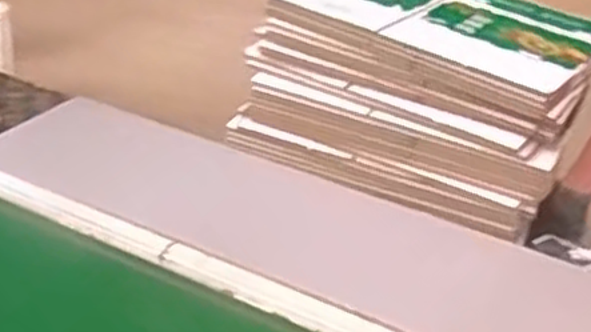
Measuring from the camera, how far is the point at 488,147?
1095 mm

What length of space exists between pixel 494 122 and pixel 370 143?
0.16 m

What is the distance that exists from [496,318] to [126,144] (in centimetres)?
52.6

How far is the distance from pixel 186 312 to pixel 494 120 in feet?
1.48

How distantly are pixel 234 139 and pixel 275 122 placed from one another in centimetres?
6.3

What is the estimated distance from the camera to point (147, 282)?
942 mm

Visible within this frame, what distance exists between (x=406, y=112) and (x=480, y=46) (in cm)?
13.4

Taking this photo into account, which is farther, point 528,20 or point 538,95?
point 528,20

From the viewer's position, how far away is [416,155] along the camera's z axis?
3.662 feet

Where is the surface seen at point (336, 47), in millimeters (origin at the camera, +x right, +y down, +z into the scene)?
(54, -155, 1137)

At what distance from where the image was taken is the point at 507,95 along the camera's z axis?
1.07 meters

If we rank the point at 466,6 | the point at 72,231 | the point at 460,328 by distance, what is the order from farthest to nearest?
the point at 466,6, the point at 460,328, the point at 72,231

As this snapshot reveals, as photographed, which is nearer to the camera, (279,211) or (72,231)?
(72,231)

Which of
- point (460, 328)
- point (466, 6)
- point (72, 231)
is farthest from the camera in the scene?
point (466, 6)

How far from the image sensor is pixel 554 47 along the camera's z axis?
46.06 inches

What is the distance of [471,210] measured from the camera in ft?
3.64

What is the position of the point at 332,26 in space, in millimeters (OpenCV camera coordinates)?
(49, -184, 1143)

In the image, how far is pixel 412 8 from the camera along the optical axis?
47.57 inches

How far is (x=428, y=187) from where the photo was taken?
1.12 meters

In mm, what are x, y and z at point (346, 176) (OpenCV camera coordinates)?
(66, 14, 1144)

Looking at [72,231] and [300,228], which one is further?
[300,228]

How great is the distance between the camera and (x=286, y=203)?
1.14m

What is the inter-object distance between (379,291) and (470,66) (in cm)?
31.1
